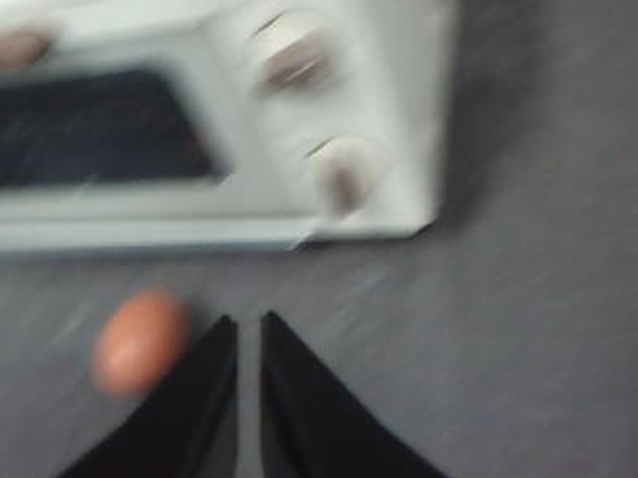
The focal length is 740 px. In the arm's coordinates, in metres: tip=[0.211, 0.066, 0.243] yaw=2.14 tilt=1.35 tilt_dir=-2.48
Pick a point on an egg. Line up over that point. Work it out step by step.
Egg: at (143, 342)
Where the gripper would land: below the picture
Offset right in the picture ≈ -0.126 m
Offset up in the picture ≈ 0.179 m
Picture right, in the arm's axes = (cos(yaw), sin(yaw)) = (cos(2.14), sin(2.14)) = (-0.539, 0.842)
Picture up, in the arm's axes = (-sin(yaw), cos(yaw)) = (-0.842, -0.539)
Move = offset right × picture right + offset up × picture up = -0.126 × (-0.539, 0.842) + 0.179 × (-0.842, -0.539) = (-0.083, -0.203) m
New position = tip + move = (0.211, 0.066) + (-0.083, -0.203) = (0.128, -0.137) m
Length of the move = √((-0.083)² + (-0.203)²) = 0.219 m
Lined up before moving (within 0.02 m)? 0.219 ≥ 0.02, so no
